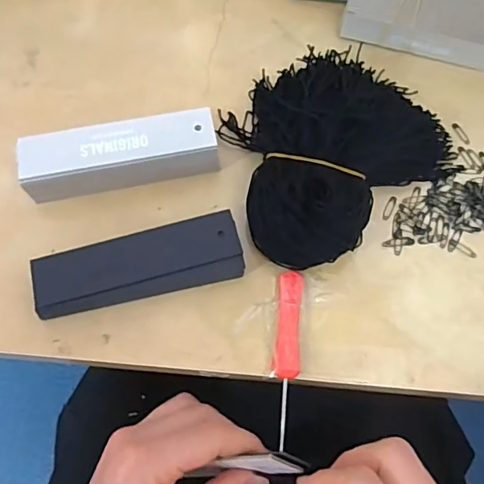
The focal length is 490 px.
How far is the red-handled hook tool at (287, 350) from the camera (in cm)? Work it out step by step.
Edge pixels: (292, 270), (281, 451)
Actual span across the view ≈ 10.8 cm
Span in the image = √((292 − 281)² + (451 − 270)²) = 181 px
Depth = focal length × actual span / span in the image = 490 × 10.8 / 181 = 29.2 cm
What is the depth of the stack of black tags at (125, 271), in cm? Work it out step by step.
Edge pixels: (32, 287), (240, 242)
Actual span across the view ≈ 13.4 cm
Span in the image = √((240 − 32)² + (287 − 242)²) = 213 px
Depth = focal length × actual span / span in the image = 490 × 13.4 / 213 = 30.8 cm
